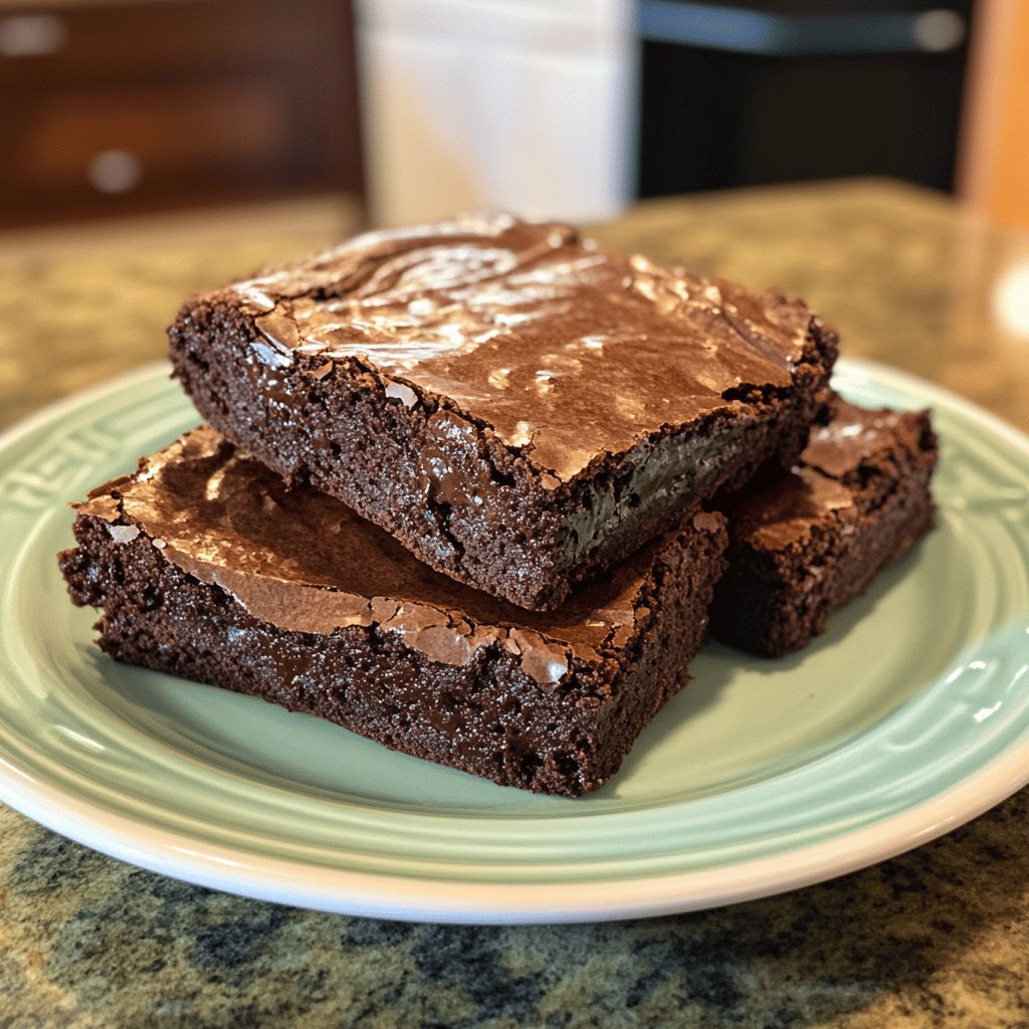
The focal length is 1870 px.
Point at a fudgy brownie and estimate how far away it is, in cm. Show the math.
Location: (384, 623)
Edge pixels: (70, 551), (677, 689)
Apparent span = sqrt((677 - 70)^2 + (689 - 551)^2) = 622 px
Real span: about 8.2 cm
Depth = focal length * real span / apparent span = 1870 * 8.2 / 622 = 24.7 cm
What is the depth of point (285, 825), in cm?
21.7
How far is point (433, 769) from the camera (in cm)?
24.2
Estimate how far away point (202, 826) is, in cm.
21.4
